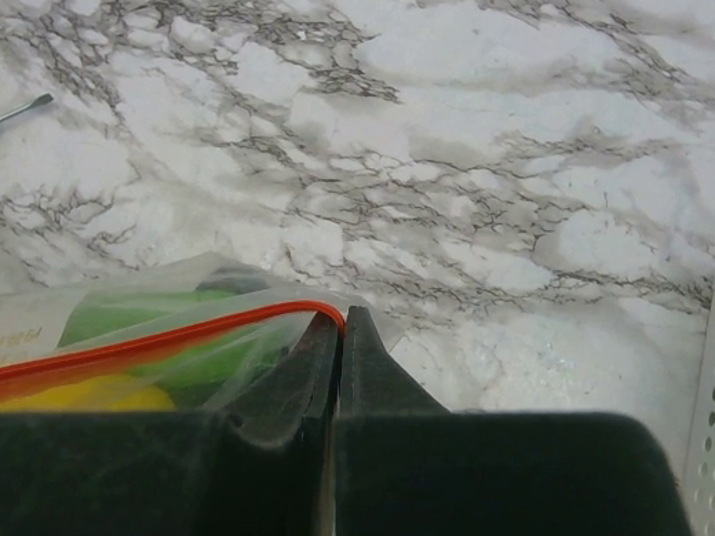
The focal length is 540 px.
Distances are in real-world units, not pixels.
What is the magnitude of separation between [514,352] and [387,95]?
200 millimetres

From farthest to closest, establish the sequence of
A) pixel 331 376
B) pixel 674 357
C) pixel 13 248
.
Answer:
1. pixel 13 248
2. pixel 674 357
3. pixel 331 376

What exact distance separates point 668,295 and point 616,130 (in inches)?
4.75

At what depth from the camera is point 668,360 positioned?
0.345m

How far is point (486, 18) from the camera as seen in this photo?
397 mm

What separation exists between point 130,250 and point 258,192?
0.096m

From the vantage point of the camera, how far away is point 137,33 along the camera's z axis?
1.330ft

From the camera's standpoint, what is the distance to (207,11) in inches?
16.02

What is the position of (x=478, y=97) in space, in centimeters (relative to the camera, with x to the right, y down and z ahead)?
(8.8, -12.4, 38.5)

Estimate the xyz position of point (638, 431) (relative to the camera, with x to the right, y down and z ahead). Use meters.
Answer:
(0.018, 0.010, 0.034)

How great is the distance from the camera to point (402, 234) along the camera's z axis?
1.206 ft

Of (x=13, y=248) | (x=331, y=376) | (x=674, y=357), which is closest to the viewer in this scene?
(x=331, y=376)

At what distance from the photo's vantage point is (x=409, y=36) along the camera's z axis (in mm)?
397

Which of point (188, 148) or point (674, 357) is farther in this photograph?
point (188, 148)

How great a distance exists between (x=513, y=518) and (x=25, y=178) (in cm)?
43.9

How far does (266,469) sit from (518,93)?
388mm

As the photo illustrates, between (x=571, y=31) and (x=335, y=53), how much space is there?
6.97 inches

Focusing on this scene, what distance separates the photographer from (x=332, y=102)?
1.274ft

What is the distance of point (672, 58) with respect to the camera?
0.386 metres

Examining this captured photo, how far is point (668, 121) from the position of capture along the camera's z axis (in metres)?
0.376

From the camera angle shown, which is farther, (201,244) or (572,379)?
(201,244)

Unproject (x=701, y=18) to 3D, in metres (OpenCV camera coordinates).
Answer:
(0.259, -0.188, 0.391)
